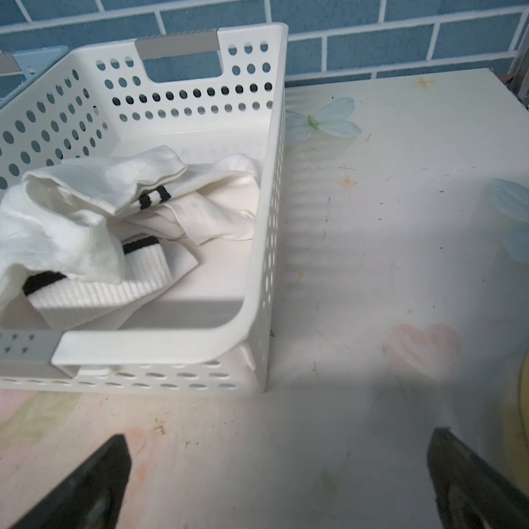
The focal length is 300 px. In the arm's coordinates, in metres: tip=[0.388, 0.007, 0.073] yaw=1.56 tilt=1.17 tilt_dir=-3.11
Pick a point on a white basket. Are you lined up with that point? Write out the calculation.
White basket: at (193, 344)
Spot straight below the gripper: (286, 479)
Offset right in the picture ~ -0.022 m
Offset up in the picture ~ 0.022 m
Picture right, in the arm's axes = (cos(yaw), sin(yaw)) = (cos(1.56), sin(1.56)) = (0.011, 1.000)
Picture up, in the arm's axes = (-sin(yaw), cos(yaw)) = (-1.000, 0.011)
Move = offset right * picture right + offset up * picture up = -0.022 * (0.011, 1.000) + 0.022 * (-1.000, 0.011) = (-0.022, -0.022) m
Target = tip + move = (0.388, 0.007) + (-0.022, -0.022) = (0.366, -0.015) m
Length of the move = sqrt((-0.022)**2 + (-0.022)**2) = 0.031 m
Lined up (within 0.02 m)? 0.031 >= 0.02, so no
